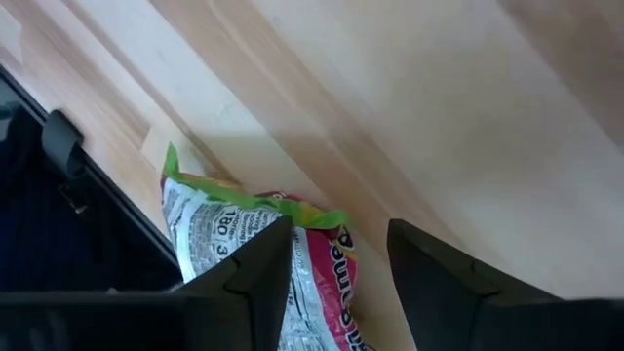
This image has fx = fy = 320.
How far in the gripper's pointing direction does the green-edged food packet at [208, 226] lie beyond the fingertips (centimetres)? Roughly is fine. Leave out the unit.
2
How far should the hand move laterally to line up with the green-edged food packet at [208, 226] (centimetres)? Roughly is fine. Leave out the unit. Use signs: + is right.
-5
